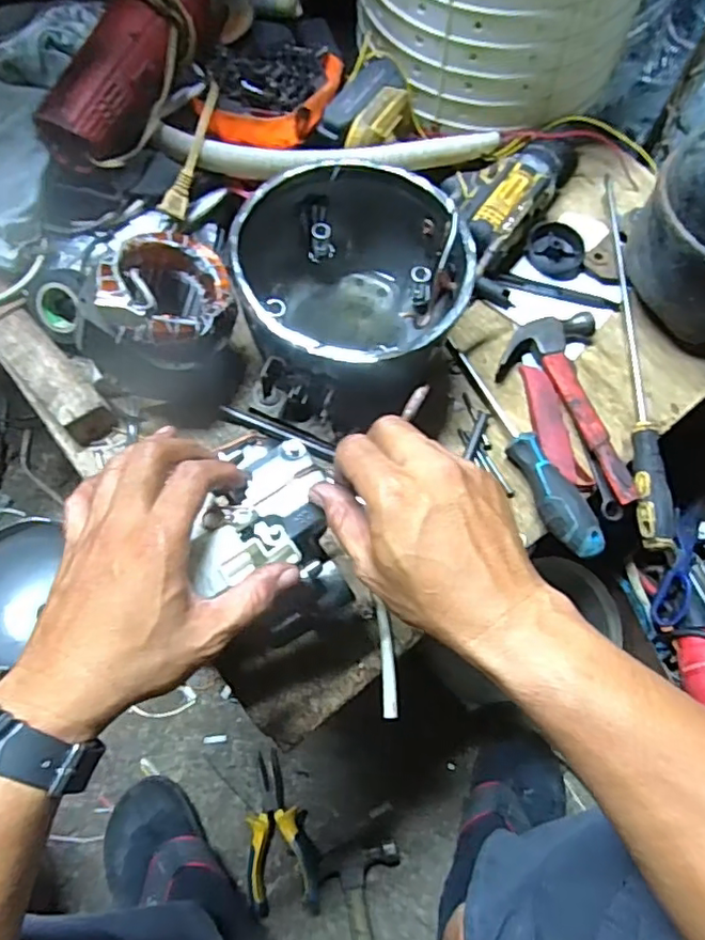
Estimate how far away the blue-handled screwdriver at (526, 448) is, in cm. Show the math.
Edges: (449, 341), (577, 557)
True size across the line of sight ≈ 21.0 cm
Apparent size = √((577 − 449)² + (557 − 341)²) = 251 px
Focal length ≈ 630 px
Distance from the camera = focal length × true size ÷ apparent size = 630 × 21.0 ÷ 251 = 52.7 cm
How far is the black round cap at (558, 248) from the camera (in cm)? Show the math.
Edges: (525, 251), (585, 251)
True size across the line of sight ≈ 5.9 cm
Apparent size = 585 − 525 = 60 px
Distance from the camera = focal length × true size ÷ apparent size = 630 × 5.9 ÷ 60 = 62.0 cm
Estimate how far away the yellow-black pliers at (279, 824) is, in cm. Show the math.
Edges: (260, 752), (259, 917)
True size across the line of sight ≈ 18.1 cm
Apparent size = √((260 − 259)² + (917 − 752)²) = 165 px
Distance from the camera = focal length × true size ÷ apparent size = 630 × 18.1 ÷ 165 = 69.1 cm
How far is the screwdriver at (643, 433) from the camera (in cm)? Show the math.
Edges: (612, 182), (648, 549)
True size across the line of sight ≈ 33.5 cm
Apparent size = √((648 − 612)² + (549 − 182)²) = 369 px
Distance from the camera = focal length × true size ÷ apparent size = 630 × 33.5 ÷ 369 = 57.2 cm
